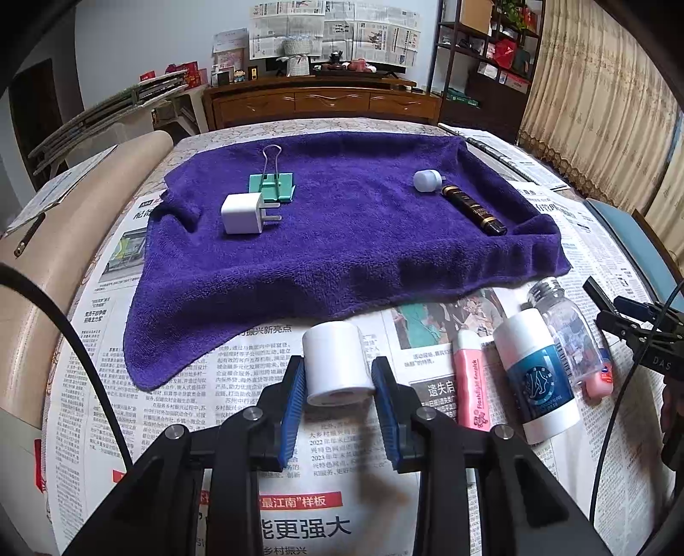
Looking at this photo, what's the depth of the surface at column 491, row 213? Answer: 9.3 inches
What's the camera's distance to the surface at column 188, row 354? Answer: 5.3 inches
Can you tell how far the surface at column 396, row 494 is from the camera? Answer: 3.9 inches
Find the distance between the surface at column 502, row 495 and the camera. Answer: 1.6 inches
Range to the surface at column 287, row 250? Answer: 7.3 inches
